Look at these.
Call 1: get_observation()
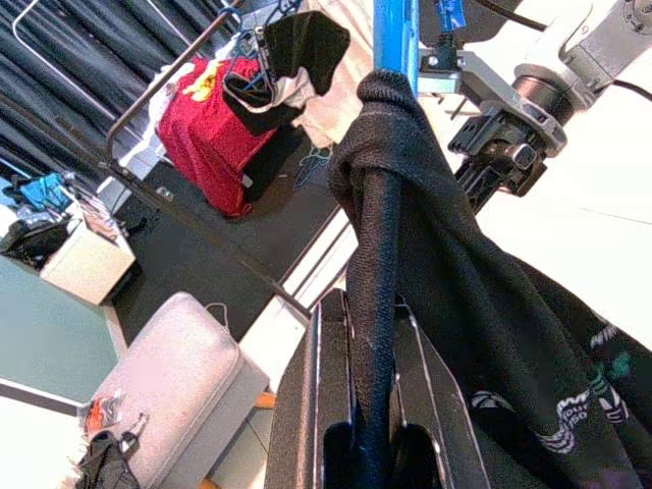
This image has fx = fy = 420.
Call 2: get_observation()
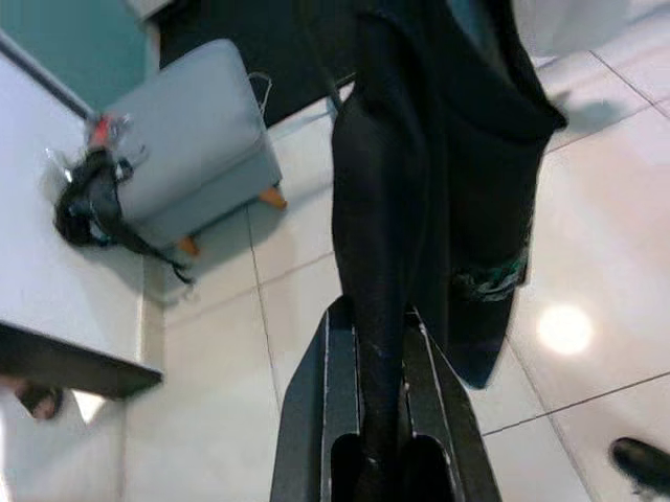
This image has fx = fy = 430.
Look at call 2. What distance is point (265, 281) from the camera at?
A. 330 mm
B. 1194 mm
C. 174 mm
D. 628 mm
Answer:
B
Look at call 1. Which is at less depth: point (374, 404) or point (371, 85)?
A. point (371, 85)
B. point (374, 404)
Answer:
B
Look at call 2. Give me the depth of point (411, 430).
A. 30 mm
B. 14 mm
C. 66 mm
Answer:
C
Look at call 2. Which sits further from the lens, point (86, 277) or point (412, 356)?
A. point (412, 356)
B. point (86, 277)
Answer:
B
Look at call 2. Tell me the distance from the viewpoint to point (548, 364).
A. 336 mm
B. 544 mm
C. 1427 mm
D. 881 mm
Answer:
D
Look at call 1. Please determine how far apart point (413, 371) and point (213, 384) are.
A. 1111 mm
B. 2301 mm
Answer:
A
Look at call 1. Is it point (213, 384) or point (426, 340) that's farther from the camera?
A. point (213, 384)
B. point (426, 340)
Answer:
A
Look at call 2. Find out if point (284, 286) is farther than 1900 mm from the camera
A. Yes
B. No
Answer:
B
